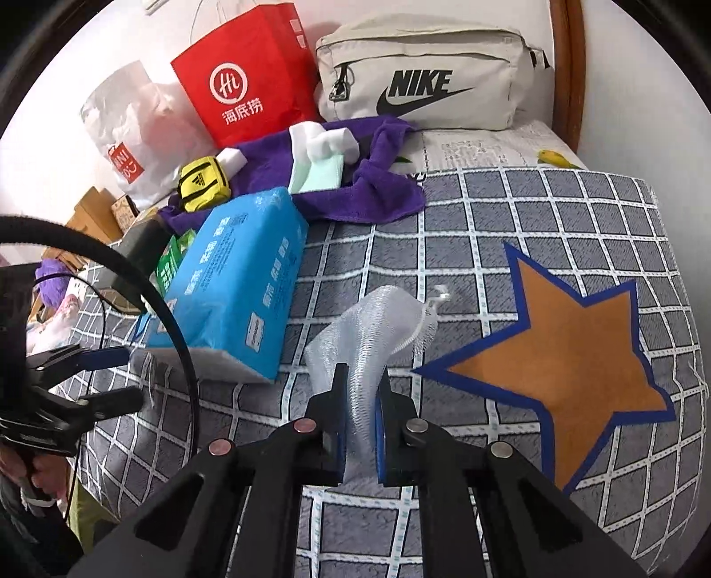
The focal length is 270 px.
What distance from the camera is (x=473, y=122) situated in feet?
1.037

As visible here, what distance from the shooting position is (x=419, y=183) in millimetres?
247

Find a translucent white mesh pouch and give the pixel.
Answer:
(373, 325)

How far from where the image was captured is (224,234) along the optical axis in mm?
186

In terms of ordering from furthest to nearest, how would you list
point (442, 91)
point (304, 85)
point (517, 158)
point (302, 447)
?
point (304, 85) > point (442, 91) > point (517, 158) > point (302, 447)

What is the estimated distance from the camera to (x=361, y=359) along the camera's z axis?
11.4 centimetres

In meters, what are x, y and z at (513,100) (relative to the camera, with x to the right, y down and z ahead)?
(0.230, -0.305, 0.280)

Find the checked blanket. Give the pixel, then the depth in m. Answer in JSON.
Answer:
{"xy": [511, 214], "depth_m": 0.204}

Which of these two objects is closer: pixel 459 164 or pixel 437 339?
pixel 437 339

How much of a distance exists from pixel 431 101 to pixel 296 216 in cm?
26.6

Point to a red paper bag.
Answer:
[249,76]

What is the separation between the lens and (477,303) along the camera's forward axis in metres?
0.173

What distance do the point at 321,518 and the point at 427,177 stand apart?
0.287m

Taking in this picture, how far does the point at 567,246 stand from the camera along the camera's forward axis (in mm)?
178

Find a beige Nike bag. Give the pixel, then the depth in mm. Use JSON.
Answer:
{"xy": [422, 76], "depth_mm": 272}

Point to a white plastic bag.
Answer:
(129, 129)

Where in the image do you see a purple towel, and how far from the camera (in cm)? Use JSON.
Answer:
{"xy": [356, 187], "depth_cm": 21.7}

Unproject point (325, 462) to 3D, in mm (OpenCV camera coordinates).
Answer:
(-10, 45, 66)

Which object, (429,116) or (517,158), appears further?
(429,116)

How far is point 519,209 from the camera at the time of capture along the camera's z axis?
204mm

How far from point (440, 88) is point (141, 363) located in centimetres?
49.6

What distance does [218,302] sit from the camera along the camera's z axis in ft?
0.479

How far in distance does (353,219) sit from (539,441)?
0.213 meters
